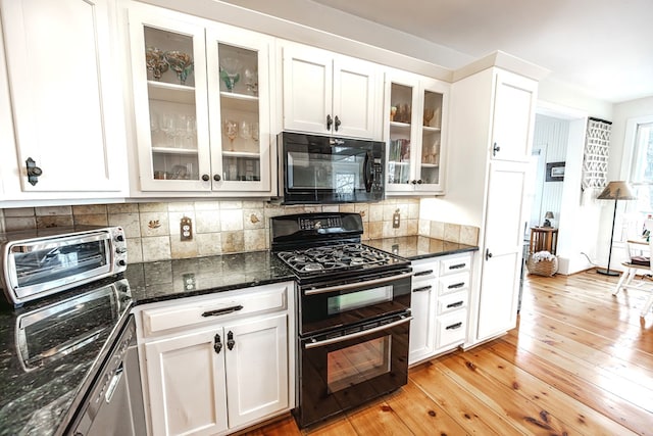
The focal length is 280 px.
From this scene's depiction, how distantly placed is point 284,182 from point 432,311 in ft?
4.80

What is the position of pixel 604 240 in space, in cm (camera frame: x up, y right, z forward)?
(-38, 471, 469)

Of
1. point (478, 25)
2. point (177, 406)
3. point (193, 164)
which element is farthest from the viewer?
point (478, 25)

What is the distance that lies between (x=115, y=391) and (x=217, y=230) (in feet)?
3.49

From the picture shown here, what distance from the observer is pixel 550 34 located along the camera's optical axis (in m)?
2.45

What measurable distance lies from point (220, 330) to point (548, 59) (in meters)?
4.00

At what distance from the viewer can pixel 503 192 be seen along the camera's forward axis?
7.21ft

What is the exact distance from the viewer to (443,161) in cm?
238

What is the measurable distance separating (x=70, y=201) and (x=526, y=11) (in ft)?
10.5

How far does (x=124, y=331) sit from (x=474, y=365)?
7.85 feet

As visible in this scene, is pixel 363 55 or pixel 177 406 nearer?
pixel 177 406

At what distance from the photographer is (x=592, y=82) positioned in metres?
3.60

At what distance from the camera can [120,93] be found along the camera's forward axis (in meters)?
1.38

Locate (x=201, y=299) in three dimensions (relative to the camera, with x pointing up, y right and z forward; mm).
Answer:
(-391, -598, 1325)

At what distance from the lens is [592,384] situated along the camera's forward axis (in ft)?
6.57

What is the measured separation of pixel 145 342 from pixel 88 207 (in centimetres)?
90

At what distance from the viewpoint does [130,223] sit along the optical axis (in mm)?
1682

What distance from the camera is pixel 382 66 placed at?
2025 mm

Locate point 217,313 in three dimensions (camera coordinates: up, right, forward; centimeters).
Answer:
(-47, -53, 136)

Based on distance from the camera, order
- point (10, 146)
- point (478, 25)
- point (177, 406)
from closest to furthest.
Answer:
point (10, 146)
point (177, 406)
point (478, 25)

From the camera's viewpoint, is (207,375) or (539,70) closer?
(207,375)

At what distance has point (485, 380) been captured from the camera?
2.04 metres

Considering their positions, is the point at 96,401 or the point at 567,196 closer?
the point at 96,401
